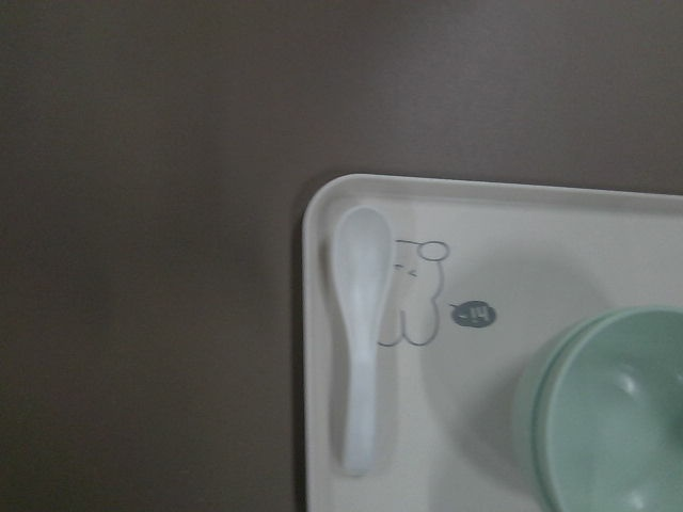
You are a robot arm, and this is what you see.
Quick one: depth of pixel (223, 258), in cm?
The camera is 27.8 cm from pixel (223, 258).
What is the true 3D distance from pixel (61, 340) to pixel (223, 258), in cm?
About 9.3 cm.
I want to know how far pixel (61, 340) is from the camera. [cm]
Roughly 25.9 cm.
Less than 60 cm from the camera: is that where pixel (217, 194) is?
yep
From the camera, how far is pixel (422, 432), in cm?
Its depth is about 28.4 cm.
